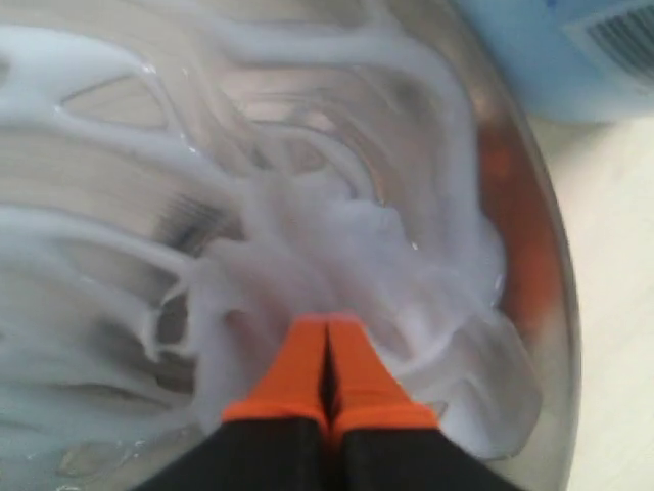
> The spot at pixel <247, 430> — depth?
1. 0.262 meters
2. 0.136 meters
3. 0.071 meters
3.
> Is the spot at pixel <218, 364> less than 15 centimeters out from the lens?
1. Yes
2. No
1.
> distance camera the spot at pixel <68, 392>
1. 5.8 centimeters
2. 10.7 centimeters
2.
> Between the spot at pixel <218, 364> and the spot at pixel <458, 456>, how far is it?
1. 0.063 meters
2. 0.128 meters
1.
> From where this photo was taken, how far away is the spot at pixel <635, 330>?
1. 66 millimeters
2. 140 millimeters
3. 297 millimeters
2.
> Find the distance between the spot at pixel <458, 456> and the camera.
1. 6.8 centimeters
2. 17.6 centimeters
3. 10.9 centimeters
1.
